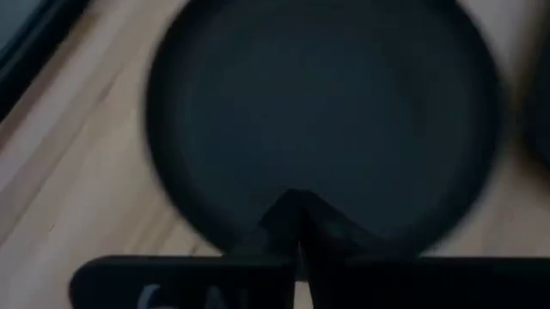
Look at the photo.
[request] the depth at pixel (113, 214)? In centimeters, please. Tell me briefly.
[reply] Approximately 20.9 cm.
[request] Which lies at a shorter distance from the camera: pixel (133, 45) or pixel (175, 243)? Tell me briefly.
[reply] Pixel (175, 243) sits closer.
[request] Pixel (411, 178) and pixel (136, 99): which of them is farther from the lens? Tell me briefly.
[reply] Probably pixel (136, 99).
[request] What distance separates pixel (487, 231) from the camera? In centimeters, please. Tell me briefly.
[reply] About 19.9 cm from the camera.
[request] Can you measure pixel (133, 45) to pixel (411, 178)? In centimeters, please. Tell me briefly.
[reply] Roughly 25.0 cm in a straight line.
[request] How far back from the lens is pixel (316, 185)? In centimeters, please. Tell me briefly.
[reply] 20.3 cm or so.
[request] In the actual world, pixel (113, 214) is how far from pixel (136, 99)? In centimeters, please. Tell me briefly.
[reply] About 9.4 cm apart.
